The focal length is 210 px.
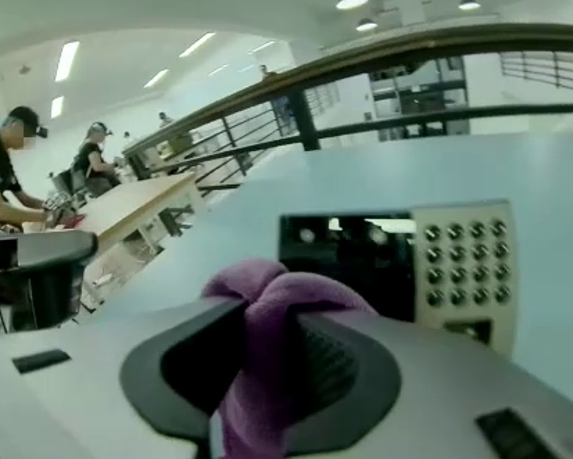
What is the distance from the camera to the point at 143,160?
1390mm

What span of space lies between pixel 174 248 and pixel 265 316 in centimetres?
35.7

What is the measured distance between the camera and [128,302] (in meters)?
0.281

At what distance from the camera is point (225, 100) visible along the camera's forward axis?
730 mm

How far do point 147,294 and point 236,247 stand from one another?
0.538 ft

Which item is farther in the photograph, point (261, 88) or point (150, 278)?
point (261, 88)

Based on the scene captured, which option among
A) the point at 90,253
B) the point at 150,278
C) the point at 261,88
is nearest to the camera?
the point at 90,253

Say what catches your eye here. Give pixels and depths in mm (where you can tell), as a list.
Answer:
- magenta microfibre cloth (274,329): 101 mm
- button grid (458,254)

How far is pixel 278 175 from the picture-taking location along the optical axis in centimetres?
55.6

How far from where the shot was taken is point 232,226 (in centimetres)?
40.5

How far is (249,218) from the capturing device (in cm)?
41.5

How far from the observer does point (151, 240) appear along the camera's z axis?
1822mm

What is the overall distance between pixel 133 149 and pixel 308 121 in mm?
1375

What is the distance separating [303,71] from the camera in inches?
21.53

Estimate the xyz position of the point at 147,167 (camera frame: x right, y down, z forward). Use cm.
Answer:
(-112.0, -47.8, 142.9)

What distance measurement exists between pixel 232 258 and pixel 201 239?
4.30 inches

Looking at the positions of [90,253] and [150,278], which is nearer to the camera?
[90,253]

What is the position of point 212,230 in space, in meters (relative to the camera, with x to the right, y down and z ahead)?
(-0.148, 0.005, 0.411)
